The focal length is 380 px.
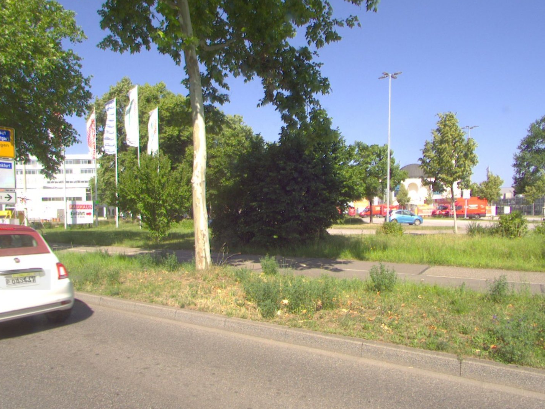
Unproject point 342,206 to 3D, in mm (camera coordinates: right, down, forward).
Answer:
(2775, 73, 14829)

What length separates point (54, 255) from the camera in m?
5.34

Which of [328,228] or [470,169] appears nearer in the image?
[328,228]

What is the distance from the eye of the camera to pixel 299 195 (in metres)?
14.0

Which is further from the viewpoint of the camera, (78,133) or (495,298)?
(78,133)

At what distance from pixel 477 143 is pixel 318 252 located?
37.9 feet

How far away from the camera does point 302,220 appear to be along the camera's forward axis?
15.0 metres

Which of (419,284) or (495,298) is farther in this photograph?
(419,284)

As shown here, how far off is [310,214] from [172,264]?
7076 mm

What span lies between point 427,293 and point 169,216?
1634 centimetres

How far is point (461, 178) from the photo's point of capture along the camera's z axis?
751 inches

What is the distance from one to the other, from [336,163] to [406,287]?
8.52m

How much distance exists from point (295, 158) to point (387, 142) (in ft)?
64.6

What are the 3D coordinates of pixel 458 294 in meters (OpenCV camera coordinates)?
(3.31, 1.54, 6.69)

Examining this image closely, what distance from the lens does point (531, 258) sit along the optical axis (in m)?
11.0

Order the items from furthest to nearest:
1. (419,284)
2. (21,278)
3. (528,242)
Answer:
(528,242)
(419,284)
(21,278)

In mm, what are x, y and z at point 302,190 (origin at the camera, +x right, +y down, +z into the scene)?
(1133, -500, 14369)

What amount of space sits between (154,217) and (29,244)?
15.5 metres

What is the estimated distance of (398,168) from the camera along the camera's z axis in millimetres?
37299

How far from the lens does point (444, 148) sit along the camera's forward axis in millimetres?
18654

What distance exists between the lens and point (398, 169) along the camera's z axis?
1466 inches

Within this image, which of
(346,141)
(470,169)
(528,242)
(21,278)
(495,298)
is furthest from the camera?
(470,169)

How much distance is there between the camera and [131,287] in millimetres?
7579
